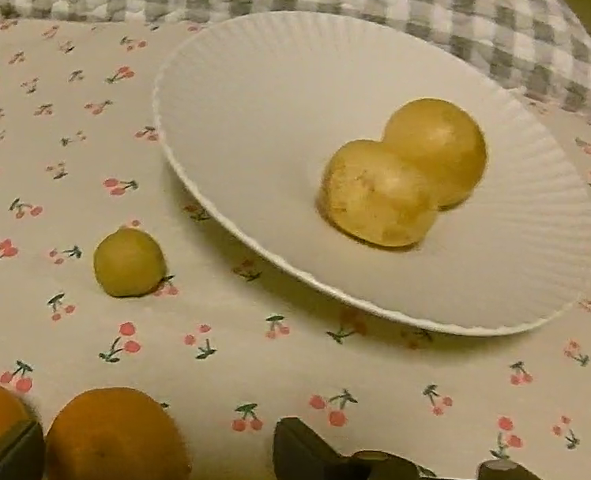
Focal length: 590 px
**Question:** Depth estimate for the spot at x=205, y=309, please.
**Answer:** ~0.229 meters

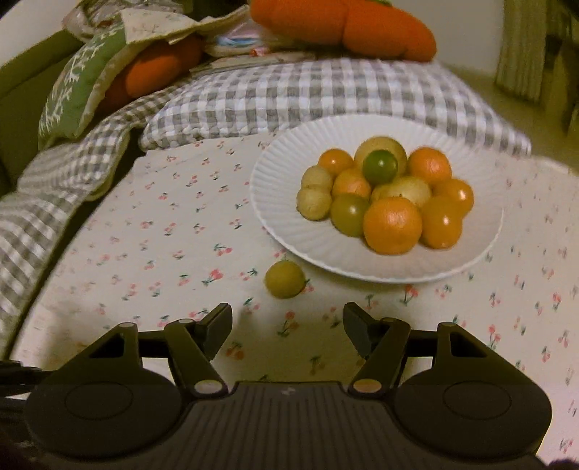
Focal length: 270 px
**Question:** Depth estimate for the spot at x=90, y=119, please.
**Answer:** ~0.374 meters

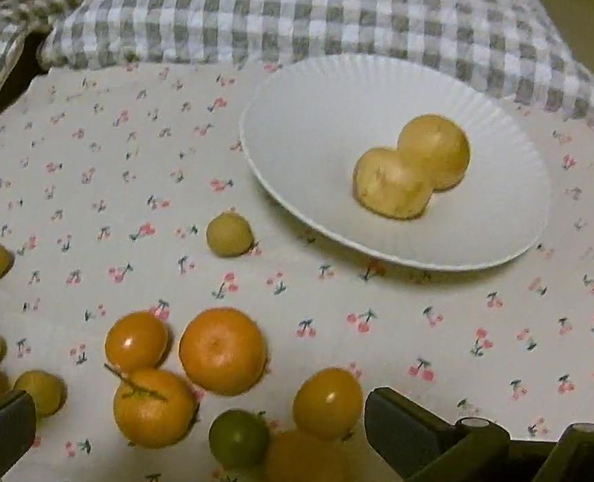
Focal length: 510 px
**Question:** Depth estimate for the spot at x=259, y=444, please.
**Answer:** ~0.217 meters

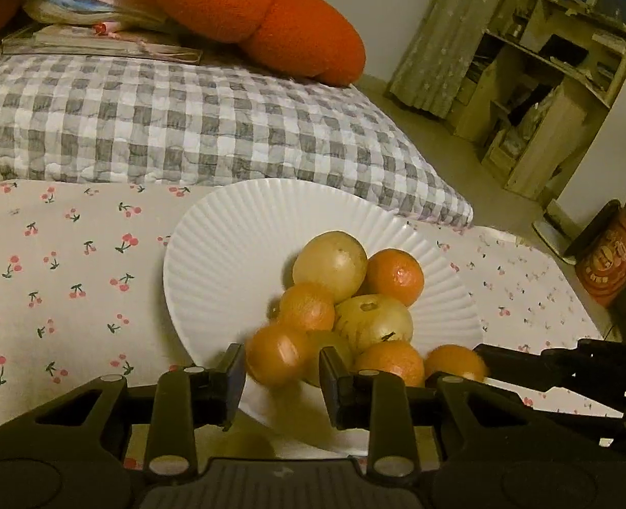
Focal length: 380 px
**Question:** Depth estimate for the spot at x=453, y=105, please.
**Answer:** ~2.181 meters

